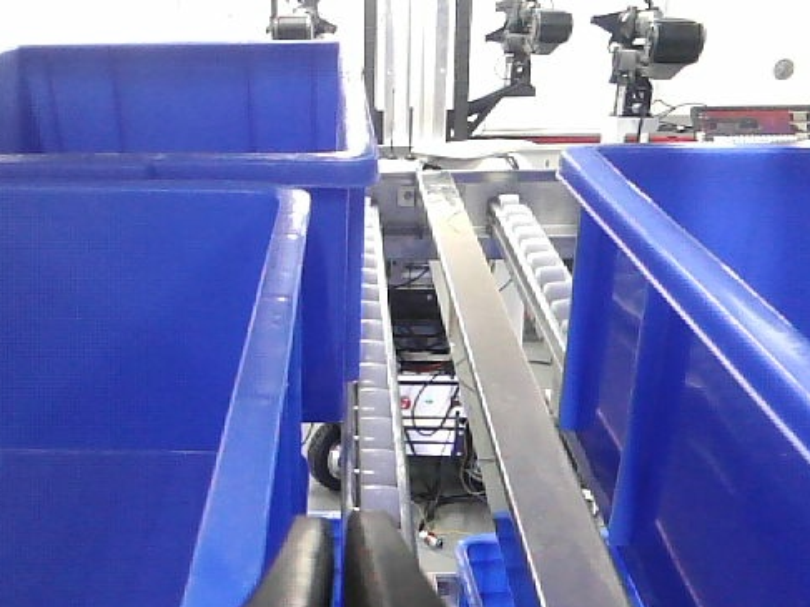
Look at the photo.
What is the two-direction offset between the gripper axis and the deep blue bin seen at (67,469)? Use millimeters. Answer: 149 mm left, 155 mm down.
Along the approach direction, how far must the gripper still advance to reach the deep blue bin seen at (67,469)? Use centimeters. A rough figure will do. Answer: 31 cm.
